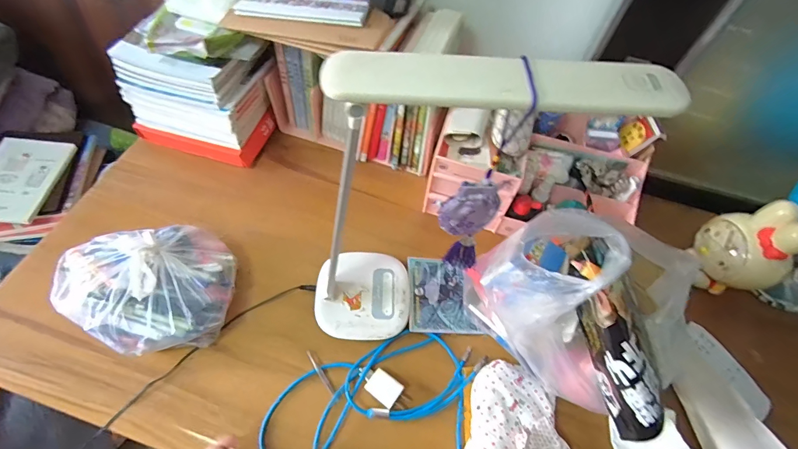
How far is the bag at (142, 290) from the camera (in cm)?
56.6
